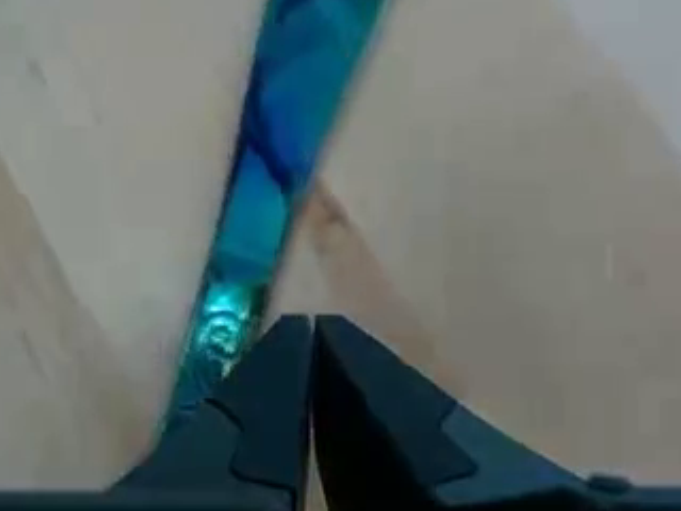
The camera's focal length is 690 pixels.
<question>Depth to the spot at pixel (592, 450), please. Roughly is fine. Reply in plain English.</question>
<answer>Depth: 10 cm.</answer>
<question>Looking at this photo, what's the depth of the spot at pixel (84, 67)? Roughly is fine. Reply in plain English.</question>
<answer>Close to 12 cm.</answer>
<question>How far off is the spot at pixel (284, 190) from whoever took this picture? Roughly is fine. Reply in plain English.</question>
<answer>11 cm, roughly.</answer>
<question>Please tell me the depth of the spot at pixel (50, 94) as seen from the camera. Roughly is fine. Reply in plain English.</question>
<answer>It's about 12 cm away.</answer>
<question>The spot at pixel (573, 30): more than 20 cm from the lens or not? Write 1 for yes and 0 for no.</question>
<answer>0</answer>
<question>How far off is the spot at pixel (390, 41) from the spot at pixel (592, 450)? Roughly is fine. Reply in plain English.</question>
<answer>Close to 7 cm.</answer>
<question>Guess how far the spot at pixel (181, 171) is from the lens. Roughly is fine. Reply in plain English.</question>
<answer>11 cm or so.</answer>
